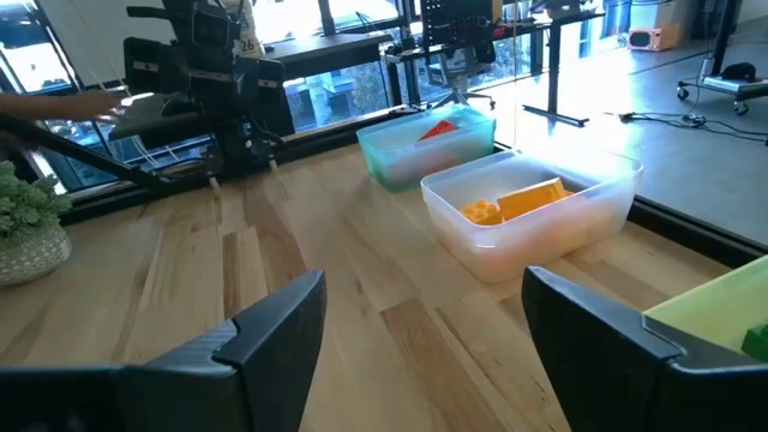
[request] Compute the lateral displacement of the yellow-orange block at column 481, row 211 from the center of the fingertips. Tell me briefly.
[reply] 0.086 m right or so.
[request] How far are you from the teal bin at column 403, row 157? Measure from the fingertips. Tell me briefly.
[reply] 0.426 m away.
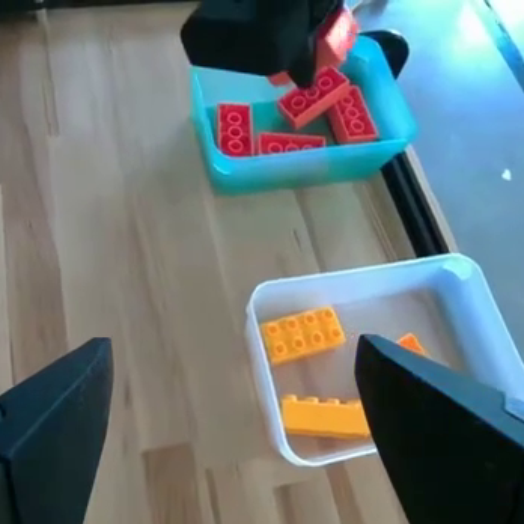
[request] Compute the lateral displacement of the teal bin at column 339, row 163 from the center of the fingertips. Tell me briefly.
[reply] 0.119 m right or so.
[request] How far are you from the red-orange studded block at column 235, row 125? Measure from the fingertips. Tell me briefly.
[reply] 0.379 m away.
